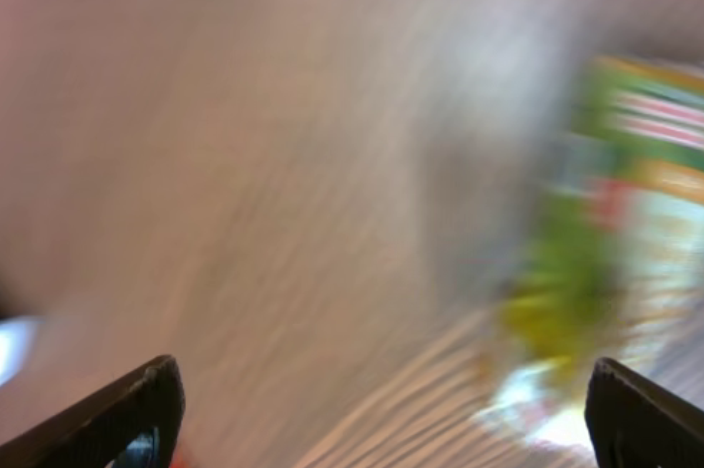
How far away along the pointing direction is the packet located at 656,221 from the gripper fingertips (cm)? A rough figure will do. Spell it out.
Eight centimetres

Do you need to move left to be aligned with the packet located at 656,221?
Nope

